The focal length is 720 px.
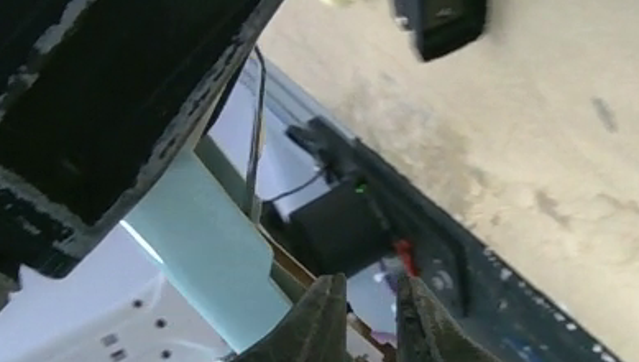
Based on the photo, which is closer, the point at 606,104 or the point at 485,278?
the point at 606,104

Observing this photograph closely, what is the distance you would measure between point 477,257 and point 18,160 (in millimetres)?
352

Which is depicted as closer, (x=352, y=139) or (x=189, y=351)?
(x=189, y=351)

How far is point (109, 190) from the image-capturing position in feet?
0.356

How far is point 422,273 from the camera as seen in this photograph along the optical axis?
1.631 feet

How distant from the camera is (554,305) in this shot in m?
0.367

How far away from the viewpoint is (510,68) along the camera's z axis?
296 mm

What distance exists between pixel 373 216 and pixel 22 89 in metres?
0.412

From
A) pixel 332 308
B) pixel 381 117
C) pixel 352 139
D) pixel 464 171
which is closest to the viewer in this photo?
pixel 332 308

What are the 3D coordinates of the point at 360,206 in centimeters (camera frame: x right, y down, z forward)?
(3.0, 1.8, 50.1)

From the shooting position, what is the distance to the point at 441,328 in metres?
0.107

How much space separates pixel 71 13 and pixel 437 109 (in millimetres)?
296

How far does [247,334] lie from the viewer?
0.145m

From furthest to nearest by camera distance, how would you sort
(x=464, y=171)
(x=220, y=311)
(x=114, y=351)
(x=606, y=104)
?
(x=114, y=351), (x=464, y=171), (x=606, y=104), (x=220, y=311)

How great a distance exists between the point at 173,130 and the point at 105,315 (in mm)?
337

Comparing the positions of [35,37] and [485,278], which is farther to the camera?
[485,278]

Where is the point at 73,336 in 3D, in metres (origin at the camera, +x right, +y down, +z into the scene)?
(-0.140, 0.089, 0.414)

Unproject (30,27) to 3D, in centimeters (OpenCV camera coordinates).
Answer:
(-4.0, -2.1, 10.3)

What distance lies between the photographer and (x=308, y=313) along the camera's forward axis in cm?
11.6

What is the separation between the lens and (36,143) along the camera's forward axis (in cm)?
10.6

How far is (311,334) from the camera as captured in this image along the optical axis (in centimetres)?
10.4

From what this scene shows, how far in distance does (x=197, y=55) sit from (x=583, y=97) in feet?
0.612

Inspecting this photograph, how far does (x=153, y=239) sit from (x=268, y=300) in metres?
0.025
